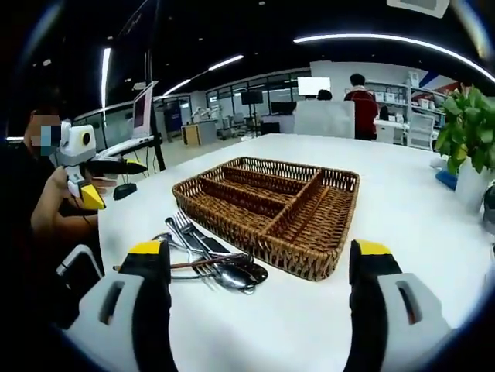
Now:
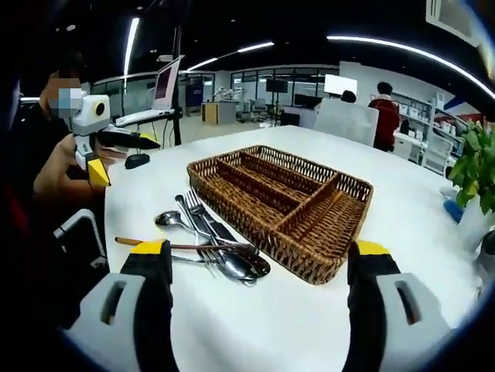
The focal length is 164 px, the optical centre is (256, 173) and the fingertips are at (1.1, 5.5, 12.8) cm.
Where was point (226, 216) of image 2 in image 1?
[216, 230]
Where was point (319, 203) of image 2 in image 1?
[306, 202]
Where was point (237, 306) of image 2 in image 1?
[239, 314]
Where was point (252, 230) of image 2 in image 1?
[243, 239]
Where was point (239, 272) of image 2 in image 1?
[237, 282]
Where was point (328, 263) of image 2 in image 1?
[323, 256]
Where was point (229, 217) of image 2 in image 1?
[219, 230]
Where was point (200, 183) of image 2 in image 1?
[186, 202]
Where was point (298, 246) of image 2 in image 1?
[289, 246]
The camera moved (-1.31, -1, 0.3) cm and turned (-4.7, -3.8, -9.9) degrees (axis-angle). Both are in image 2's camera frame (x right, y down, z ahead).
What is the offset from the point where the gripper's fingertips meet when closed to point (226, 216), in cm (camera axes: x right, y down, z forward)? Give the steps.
Match in image 1: (216, 230)
Lens distortion: small
With the camera's turn undone = (216, 230) rotated by (4.7, 3.8, 9.9) degrees = (220, 208)
Parallax in y = 208 - 216 = -8 px, too small to triangulate
Depth ≈ 26.8 cm
Right of the camera ≈ -5.1 cm
Down from the camera ≈ 7.3 cm
Offset = (right, down, depth) - fingertips = (-5.1, 7.3, 26.8) - (1.1, 5.5, 12.8) = (-6.2, 1.8, 14.0) cm
Between the fingers? no
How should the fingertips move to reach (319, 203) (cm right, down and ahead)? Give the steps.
Match in image 1: (306, 202)
Lens distortion: small
With the camera's turn undone = (306, 202) rotated by (4.7, 3.8, 9.9) degrees = (313, 198)
Parallax in x = 313 - 319 = -6 px, too small to triangulate
Depth ≈ 30.6 cm
Right of the camera ≈ 12.5 cm
Down from the camera ≈ 5.9 cm
Offset = (right, down, depth) - fingertips = (12.5, 5.9, 30.6) - (1.1, 5.5, 12.8) = (11.4, 0.4, 17.8) cm
Between the fingers? no
